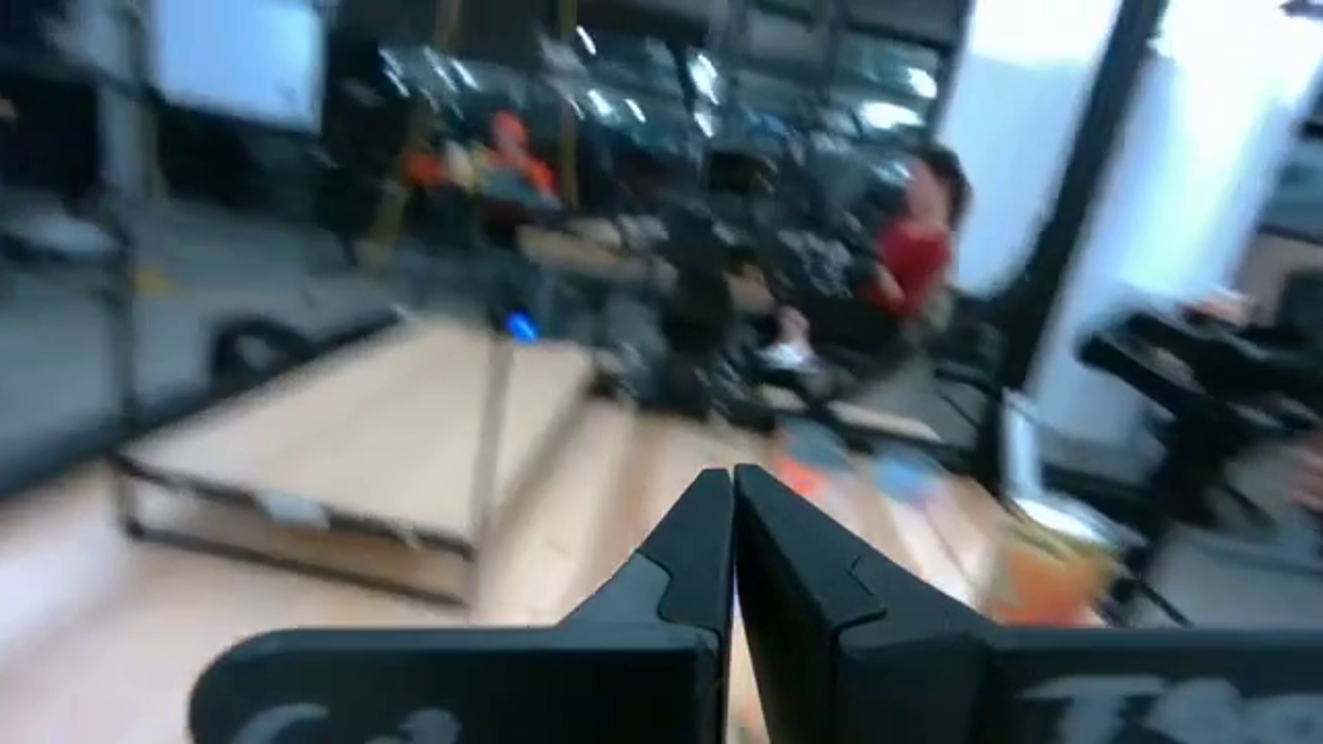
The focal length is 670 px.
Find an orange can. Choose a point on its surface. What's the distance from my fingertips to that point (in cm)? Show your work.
Where the fingertips would meet: pixel (730, 497), depth ≈ 11.0 cm
Orange can: pixel (1063, 544), depth ≈ 41.2 cm
Ahead = object depth - fingertip depth = 41.2 - 11.0 = 30.2 cm
Right of the fingertips ≈ 23.6 cm
Down from the fingertips ≈ 8.3 cm
Straight-line distance = √(ahead² + right² + down²) = √(30.2² + 23.6² + 8.3²) = 39.2 cm
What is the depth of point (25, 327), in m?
2.64
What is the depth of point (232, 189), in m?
4.01
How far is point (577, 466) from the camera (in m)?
0.60
